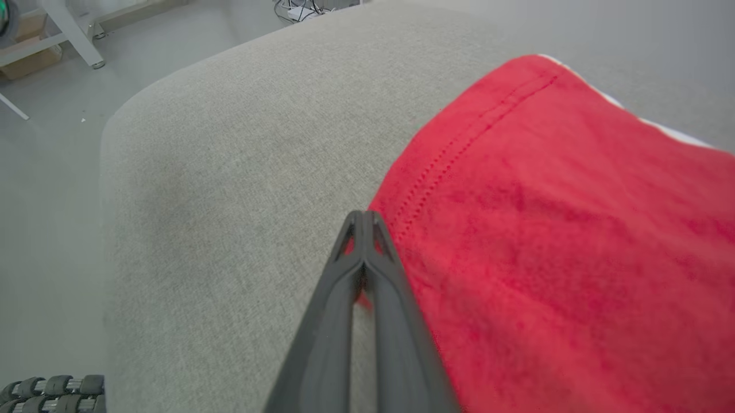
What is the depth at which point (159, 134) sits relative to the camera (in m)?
0.25

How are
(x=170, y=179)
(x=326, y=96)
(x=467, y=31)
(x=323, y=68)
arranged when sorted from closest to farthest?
(x=170, y=179) < (x=326, y=96) < (x=323, y=68) < (x=467, y=31)

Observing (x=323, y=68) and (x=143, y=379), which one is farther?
(x=323, y=68)

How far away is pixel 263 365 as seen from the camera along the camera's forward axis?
4.67 inches

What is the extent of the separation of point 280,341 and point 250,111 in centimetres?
19.6

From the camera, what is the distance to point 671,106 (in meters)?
0.20

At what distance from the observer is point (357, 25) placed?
1.209ft

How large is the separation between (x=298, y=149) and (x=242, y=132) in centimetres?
6.1

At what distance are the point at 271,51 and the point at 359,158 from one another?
24.1 cm

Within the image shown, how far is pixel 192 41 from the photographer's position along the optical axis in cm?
171.3

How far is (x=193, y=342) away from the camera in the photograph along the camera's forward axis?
13.2cm

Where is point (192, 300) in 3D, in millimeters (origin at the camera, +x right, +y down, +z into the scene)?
(-92, 52, 145)

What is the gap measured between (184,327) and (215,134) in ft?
0.51

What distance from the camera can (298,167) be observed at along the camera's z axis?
0.615 feet

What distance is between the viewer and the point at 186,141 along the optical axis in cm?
23.4

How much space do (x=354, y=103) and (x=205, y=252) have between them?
6.02 inches

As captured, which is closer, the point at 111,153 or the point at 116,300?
the point at 116,300

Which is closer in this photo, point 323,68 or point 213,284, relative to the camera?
point 213,284

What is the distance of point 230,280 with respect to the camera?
0.15 m

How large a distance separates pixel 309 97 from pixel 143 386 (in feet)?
0.73

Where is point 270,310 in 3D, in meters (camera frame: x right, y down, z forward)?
(-0.046, 0.052, 0.132)

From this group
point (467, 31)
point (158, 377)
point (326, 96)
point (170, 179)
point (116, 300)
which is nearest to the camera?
point (158, 377)

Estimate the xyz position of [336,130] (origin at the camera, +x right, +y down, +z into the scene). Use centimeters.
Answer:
(-2.3, -5.3, 20.7)
